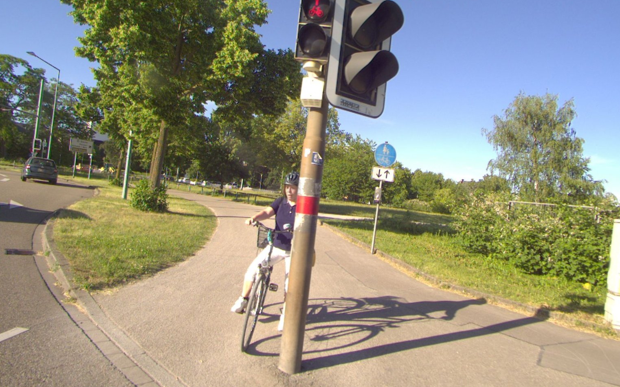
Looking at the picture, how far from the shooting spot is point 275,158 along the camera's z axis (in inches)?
1121

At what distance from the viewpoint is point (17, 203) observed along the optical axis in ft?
43.3

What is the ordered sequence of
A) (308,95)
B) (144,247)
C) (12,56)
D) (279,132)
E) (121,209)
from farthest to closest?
1. (12,56)
2. (279,132)
3. (121,209)
4. (144,247)
5. (308,95)

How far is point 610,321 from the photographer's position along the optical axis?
535 cm

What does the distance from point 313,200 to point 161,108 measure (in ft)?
34.8

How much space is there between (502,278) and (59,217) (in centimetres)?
1085

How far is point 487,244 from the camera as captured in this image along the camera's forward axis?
40.4ft

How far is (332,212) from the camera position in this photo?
27.6m

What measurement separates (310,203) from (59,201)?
15242mm

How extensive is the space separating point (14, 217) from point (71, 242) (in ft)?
14.4

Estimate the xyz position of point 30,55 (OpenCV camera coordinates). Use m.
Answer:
(-24.58, -11.66, 36.65)

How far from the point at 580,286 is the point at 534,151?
24347mm

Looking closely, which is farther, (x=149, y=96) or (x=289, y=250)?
(x=149, y=96)

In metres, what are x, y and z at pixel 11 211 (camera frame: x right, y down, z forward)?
(-8.12, 0.48, 11.31)

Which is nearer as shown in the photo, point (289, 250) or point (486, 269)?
point (289, 250)

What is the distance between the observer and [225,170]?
117 ft

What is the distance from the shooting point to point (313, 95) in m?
3.30

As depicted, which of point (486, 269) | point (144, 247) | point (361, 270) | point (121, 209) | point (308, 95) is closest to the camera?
point (308, 95)

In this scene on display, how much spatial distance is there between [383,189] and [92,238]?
5189 cm

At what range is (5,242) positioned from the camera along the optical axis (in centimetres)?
737

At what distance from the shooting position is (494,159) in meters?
32.5

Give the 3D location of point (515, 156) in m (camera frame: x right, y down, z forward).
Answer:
(17.11, -3.00, 32.73)

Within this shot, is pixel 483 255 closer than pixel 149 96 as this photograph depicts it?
No
